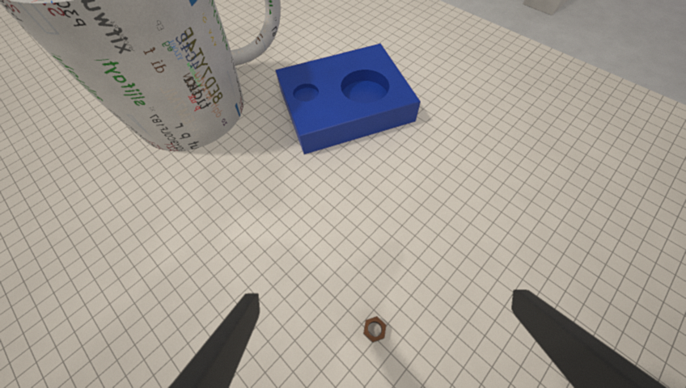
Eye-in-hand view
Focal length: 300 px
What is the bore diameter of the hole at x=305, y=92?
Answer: 17 mm
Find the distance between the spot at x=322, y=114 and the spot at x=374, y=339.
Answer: 127 mm
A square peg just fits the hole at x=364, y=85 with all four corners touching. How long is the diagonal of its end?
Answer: 32 mm
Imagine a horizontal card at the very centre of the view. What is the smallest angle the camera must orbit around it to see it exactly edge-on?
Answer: 60 deg
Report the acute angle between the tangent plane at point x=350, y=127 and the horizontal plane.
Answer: 90 deg
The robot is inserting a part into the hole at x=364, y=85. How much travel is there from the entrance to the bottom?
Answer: 9 mm
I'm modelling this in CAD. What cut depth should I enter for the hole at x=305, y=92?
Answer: 4 mm
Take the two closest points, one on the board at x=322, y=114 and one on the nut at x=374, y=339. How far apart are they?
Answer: 105 mm
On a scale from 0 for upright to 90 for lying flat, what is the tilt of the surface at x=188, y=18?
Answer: 1 deg
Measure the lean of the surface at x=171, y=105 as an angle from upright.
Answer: 4 deg
